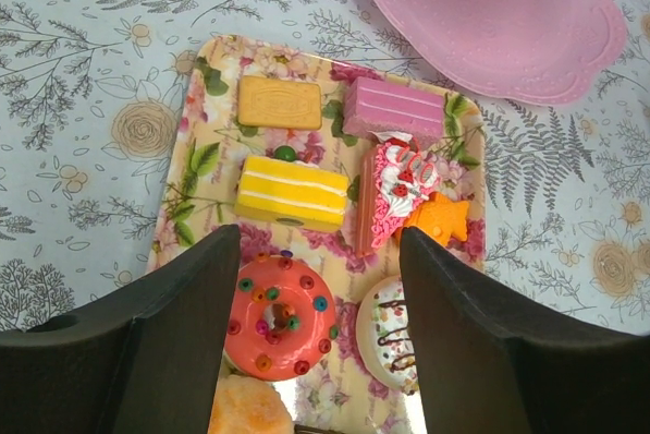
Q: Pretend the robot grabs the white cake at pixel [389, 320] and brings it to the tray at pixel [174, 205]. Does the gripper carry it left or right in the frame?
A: left
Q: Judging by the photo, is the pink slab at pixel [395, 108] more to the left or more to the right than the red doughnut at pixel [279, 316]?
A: right
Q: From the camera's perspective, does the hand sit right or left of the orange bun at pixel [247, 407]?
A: right
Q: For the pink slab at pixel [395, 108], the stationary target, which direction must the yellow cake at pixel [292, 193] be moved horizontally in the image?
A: right
